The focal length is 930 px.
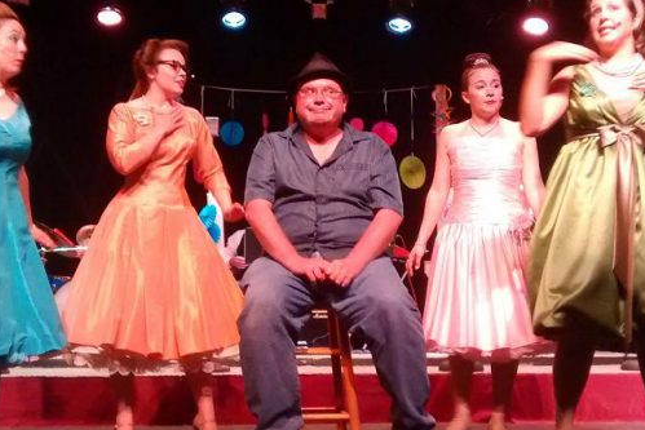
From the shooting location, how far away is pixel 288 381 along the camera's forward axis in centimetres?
277

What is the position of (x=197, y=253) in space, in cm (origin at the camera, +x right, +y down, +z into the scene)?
(-47, 14, 346)

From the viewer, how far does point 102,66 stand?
7.56 meters

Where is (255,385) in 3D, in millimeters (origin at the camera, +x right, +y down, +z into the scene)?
(-199, 506, 2763)

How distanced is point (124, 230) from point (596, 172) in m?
1.66

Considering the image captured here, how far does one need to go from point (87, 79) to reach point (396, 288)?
208 inches

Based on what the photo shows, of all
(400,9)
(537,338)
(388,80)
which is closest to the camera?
(537,338)

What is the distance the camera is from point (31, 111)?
23.9 ft

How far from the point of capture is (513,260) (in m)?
3.63

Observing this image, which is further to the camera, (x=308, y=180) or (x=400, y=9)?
(x=400, y=9)

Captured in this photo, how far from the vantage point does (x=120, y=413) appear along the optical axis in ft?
10.9

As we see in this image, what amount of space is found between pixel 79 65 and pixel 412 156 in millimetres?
3054

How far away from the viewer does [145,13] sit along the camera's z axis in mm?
7591

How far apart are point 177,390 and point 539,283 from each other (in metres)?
2.00

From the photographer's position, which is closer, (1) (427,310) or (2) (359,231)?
(2) (359,231)

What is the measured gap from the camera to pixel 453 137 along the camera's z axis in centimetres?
382

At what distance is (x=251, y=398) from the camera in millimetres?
2771

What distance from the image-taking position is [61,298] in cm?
441

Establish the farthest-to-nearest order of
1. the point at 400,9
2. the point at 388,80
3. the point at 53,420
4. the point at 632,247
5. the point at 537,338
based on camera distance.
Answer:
1. the point at 388,80
2. the point at 400,9
3. the point at 53,420
4. the point at 537,338
5. the point at 632,247

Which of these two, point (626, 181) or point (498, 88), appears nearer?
point (626, 181)

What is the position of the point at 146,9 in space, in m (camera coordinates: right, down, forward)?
(-1.43, -1.68, 7.58)

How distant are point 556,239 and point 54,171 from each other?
553 centimetres

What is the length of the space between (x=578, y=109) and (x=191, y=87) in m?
5.90
